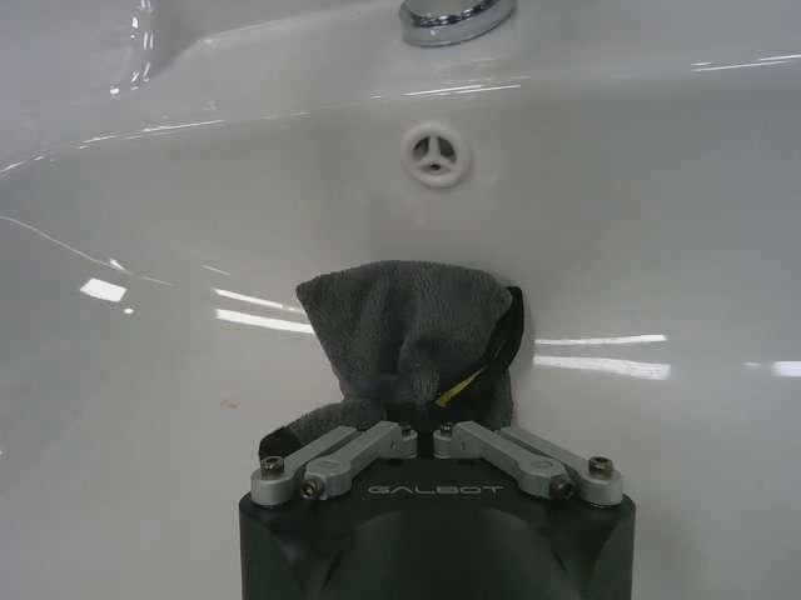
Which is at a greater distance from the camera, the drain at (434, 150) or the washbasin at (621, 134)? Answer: The more distant is the drain.
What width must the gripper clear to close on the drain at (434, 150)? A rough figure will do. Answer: My estimate is 3 cm.
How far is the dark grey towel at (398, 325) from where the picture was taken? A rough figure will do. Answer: 20 cm or so.
